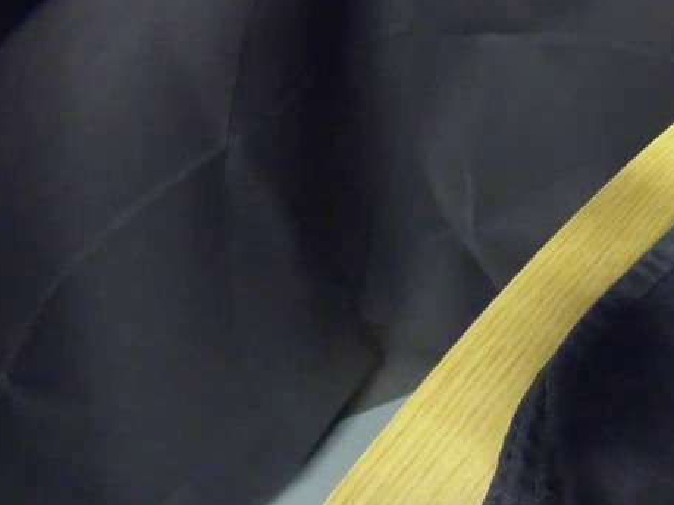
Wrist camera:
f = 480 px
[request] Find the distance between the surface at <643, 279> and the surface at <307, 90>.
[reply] About 15.5in.
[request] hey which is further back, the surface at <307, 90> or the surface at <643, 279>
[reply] The surface at <307, 90>.
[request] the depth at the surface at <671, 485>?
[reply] About 4.0in.
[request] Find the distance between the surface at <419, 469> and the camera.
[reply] About 5.6in.
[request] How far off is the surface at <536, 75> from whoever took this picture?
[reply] About 17.7in.
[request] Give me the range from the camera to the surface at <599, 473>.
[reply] About 4.6in.
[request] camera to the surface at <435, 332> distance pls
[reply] About 31.0in.
